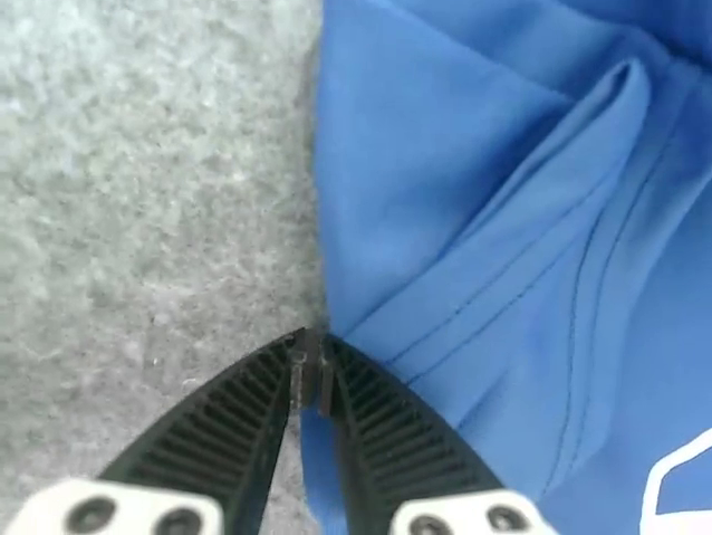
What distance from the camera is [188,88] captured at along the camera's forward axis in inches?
4.41

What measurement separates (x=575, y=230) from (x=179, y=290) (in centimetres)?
10.0

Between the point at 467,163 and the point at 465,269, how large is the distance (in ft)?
0.083

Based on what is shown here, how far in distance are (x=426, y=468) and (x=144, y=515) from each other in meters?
0.044

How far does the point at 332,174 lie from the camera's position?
0.114 meters

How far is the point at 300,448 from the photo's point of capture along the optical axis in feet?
0.455

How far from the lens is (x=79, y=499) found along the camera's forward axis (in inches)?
2.87

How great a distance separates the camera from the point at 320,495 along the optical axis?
0.144 metres

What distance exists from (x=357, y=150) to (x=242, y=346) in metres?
0.060

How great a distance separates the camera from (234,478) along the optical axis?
8.3 cm

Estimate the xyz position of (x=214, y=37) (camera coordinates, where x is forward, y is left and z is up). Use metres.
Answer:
(0.109, 0.030, 0.049)

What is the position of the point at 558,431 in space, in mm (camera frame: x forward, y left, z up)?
(143, -58, -47)

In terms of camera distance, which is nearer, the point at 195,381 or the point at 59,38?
the point at 59,38

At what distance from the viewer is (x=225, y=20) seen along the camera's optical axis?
108 millimetres

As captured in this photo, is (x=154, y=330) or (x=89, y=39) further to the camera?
(x=154, y=330)

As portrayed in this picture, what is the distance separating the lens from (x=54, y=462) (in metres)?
0.143

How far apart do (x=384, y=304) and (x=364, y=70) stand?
54 mm

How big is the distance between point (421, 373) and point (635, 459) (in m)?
0.077

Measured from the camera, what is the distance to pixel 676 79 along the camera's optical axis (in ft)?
0.383

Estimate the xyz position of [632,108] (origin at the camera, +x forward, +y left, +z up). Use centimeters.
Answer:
(11.6, -6.4, 3.7)

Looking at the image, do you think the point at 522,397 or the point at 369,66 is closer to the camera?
the point at 369,66
